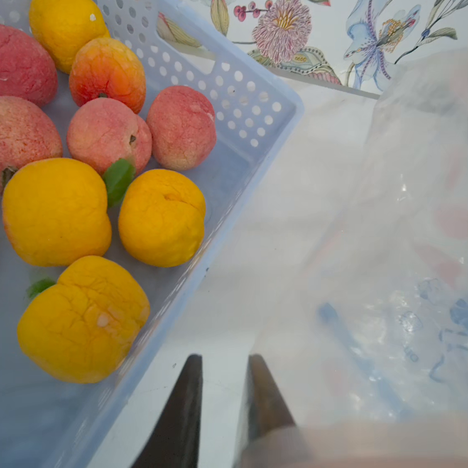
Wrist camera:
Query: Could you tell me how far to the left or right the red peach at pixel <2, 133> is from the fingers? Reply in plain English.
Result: Roughly 13.4cm to the left.
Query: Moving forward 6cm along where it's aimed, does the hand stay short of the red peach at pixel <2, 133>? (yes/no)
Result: yes
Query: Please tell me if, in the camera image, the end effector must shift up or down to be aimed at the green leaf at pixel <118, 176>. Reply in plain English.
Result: Up, in the camera frame.
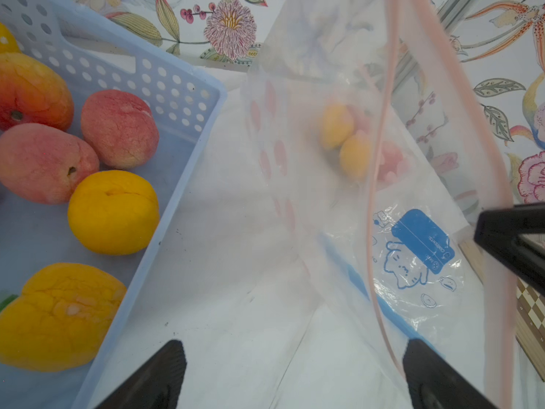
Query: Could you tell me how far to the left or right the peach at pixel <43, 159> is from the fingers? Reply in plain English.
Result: Roughly 18.5cm to the left.
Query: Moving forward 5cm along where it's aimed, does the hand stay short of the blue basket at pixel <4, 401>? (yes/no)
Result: no
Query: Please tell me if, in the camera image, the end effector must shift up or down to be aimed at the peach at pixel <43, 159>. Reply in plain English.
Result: Up, in the camera frame.
